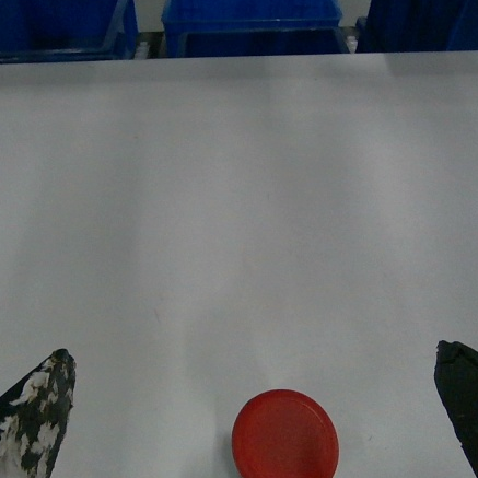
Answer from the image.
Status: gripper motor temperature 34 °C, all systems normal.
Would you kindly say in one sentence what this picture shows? It shows a view from a gripper over a light grey table with a round red object on it and blue bins behind.
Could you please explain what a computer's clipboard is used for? A clipboard temporarily holds copied or cut content so that it can be pasted elsewhere.
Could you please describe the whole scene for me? A pale, mostly empty table surface fills most of the view, with a round red object near the bottom. Dark gripper fingers show at the lower left and right, the left one with worn, whitish patches. Several blue plastic bins are partly visible beyond the far edge of the table.
how much do we shift the wrist sideways to center the fingers on the red button seen at (284, 445)
In metres, please. 0.015 right
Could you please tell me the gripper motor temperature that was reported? The reported gripper motor temperature is 34 °C.
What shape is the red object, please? Round, like a disc.
